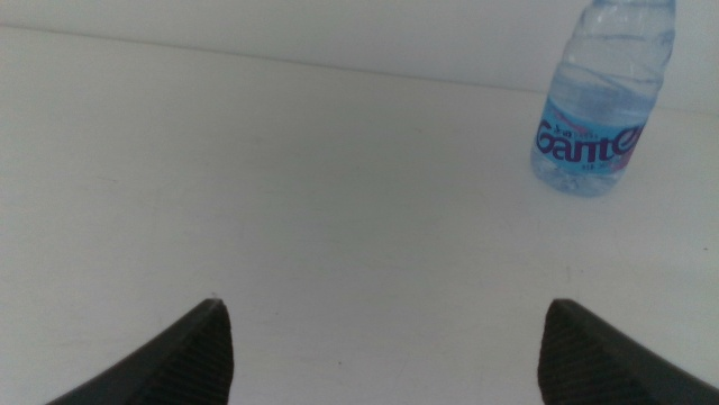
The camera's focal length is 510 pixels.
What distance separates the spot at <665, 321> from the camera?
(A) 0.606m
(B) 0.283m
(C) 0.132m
B
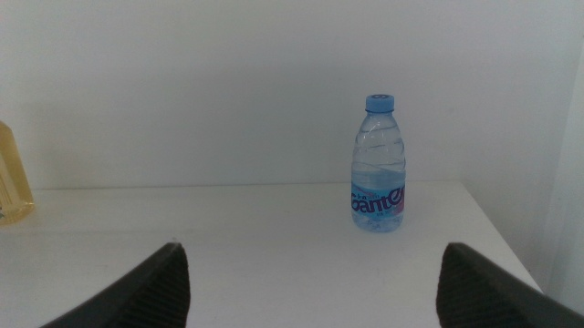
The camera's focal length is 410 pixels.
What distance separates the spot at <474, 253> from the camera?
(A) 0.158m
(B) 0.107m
B
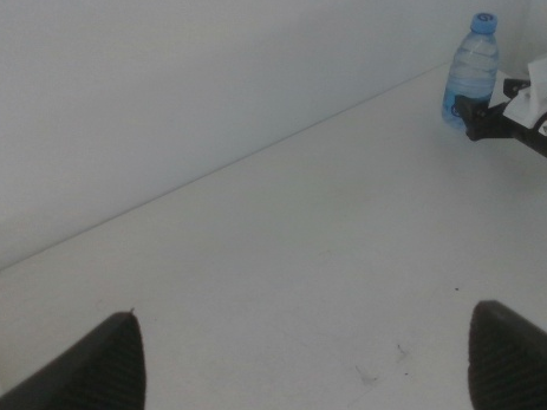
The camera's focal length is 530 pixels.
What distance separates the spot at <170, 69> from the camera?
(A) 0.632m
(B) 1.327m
A
